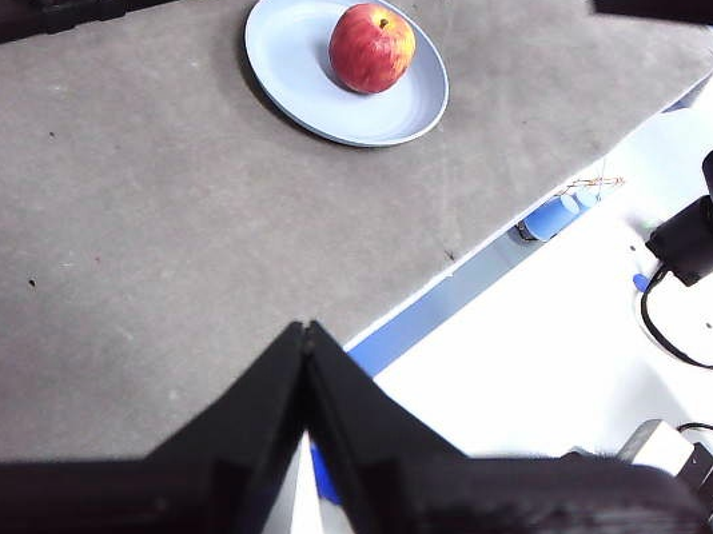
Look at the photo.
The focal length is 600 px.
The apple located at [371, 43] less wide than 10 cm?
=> yes
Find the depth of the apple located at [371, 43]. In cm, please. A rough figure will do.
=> about 52 cm
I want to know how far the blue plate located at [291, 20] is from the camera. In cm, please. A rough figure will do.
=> about 58 cm
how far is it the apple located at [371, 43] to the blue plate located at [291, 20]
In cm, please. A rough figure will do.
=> about 10 cm
